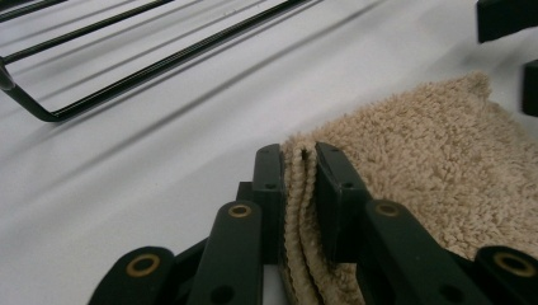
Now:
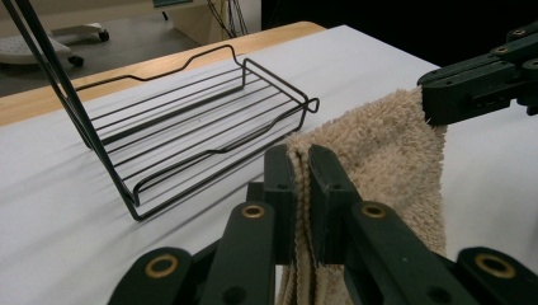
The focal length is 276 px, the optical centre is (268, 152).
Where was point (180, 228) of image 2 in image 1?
[140, 140]
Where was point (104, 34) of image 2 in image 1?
out of view
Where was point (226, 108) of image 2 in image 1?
out of view
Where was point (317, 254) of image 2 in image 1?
on the gripper
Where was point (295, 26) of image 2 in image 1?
out of view
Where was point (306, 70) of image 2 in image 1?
out of view
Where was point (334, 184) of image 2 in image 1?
on the gripper
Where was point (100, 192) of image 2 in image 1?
out of view
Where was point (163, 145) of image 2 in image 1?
out of view
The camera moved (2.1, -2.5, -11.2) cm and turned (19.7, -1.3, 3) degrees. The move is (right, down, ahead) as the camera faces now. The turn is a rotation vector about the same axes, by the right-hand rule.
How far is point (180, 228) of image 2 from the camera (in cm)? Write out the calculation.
Match in image 1: (140, 140)
Lens distortion: small
Without the rotation = (140, 140) rotated by (-19.7, 1.3, -3) degrees = (144, 244)
Disparity in x = 144 - 180 = -36 px
Pixels from centre = 144 - 268 = -124 px
Depth = (focal length × move right - pixels from centre × move ahead) / disparity = (276 × 2.1 - (-124) × (-11.2)) / (-36) = (579.6 - 1388.8) / (-36) = -809.2 / (-36) = 22.5 cm
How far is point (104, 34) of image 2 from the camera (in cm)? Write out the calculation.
Match in image 1: out of view, so can't triangulate
Estimated depth ≈ 168.0 cm
